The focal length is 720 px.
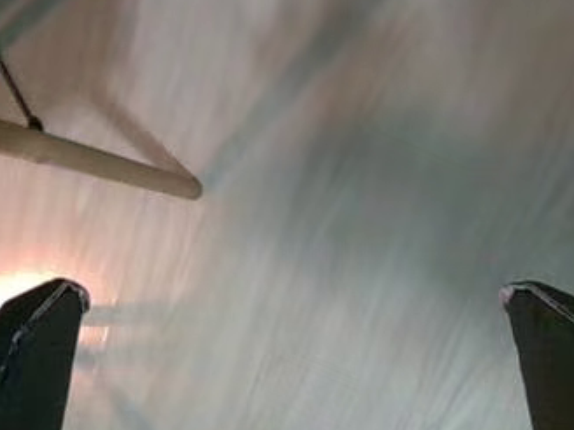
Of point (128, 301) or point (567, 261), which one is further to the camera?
point (128, 301)

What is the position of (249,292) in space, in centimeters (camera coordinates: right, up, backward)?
(-4.0, -8.1, -74.0)

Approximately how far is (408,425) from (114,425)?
352 mm

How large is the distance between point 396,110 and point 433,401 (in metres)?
0.28

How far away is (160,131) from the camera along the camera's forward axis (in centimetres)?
75.2

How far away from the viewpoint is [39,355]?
88 millimetres

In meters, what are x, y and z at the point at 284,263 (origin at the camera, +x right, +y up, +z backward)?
(-0.003, -0.048, -0.720)

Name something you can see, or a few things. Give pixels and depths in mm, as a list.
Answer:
- floor (352, 198): 683 mm

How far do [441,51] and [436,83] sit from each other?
0.03 metres

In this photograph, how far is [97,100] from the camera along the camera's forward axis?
2.542 ft

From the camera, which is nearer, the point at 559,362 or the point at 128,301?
the point at 559,362

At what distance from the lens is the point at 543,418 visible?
10.2 cm

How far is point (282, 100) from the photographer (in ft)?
2.27

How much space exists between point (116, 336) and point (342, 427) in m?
0.27

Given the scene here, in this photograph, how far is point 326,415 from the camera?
2.422 ft

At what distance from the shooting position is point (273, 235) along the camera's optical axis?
0.72 metres

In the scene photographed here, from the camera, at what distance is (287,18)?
677 millimetres

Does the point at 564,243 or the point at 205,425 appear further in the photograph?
the point at 205,425
